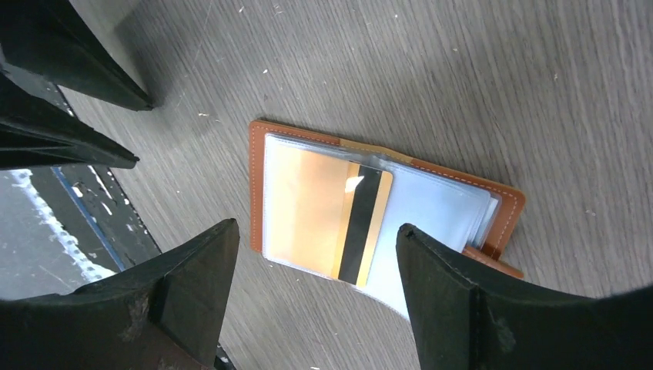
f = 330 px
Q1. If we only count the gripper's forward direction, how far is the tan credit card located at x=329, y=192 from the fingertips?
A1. The approach-axis offset between the TCP and the tan credit card located at x=329, y=192 is 4.3 cm.

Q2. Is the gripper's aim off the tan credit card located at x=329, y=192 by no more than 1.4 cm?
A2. No.

